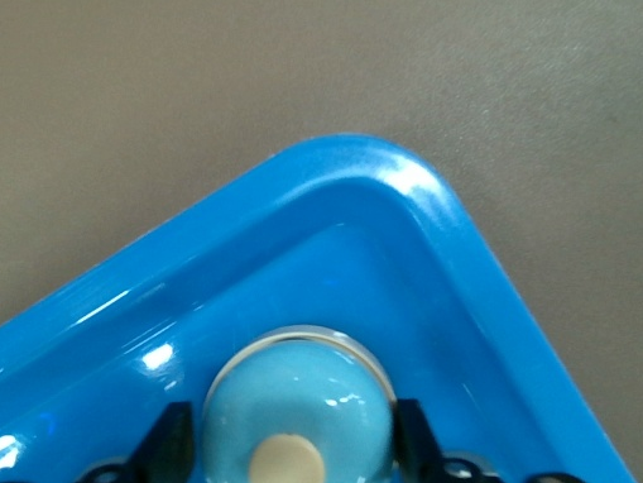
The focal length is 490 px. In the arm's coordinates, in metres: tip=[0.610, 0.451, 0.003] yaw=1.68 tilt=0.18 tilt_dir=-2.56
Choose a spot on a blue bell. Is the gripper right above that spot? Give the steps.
Blue bell: pixel (297, 427)
Where the gripper would land: (294, 420)
Gap right in the image ~ 0.006 m
Gap up in the image ~ 0.009 m
Image right, in the arm's axes = (cos(yaw), sin(yaw)) = (cos(1.68), sin(1.68)) = (-0.109, 0.994)
Image up, in the arm's axes = (-sin(yaw), cos(yaw)) = (-0.994, -0.109)
Move = gap right * image right + gap up * image up = 0.006 * (-0.109, 0.994) + 0.009 * (-0.994, -0.109) = (-0.010, 0.005) m
New position = tip + move = (0.610, 0.451) + (-0.010, 0.005) = (0.600, 0.456) m
Distance to move = sqrt((-0.010)**2 + 0.005**2) = 0.011 m
Lined up (within 0.02 m)? 0.011 < 0.02, so yes
